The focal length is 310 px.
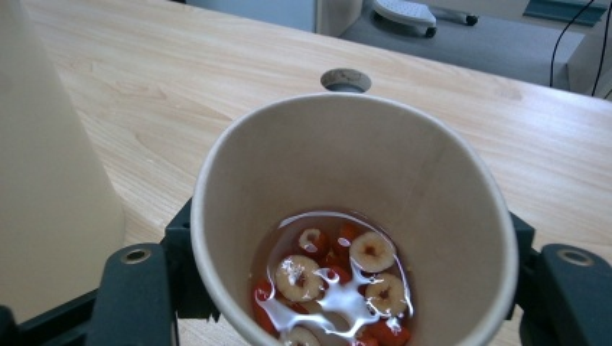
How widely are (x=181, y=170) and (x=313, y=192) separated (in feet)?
0.433

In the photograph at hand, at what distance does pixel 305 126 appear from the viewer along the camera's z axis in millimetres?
103

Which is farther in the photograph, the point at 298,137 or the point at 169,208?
the point at 169,208

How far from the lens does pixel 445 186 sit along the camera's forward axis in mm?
91

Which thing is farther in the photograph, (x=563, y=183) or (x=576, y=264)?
(x=563, y=183)

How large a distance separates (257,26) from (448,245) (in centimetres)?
37.6

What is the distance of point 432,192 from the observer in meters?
0.095

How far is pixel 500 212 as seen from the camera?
2.86 inches

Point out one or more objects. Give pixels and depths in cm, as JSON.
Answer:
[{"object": "paper cup", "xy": [352, 166], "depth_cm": 11.9}]

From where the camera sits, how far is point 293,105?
96mm

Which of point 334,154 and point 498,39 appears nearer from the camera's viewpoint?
point 334,154

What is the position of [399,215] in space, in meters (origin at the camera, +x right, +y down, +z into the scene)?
(0.035, 0.016, 0.116)

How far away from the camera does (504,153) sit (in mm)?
241

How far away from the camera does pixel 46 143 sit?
0.126m

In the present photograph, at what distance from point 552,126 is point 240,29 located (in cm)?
34.2

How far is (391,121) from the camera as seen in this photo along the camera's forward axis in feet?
0.321

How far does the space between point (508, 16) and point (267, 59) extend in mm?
1193

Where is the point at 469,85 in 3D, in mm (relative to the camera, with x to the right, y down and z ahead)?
(162, -86, 306)
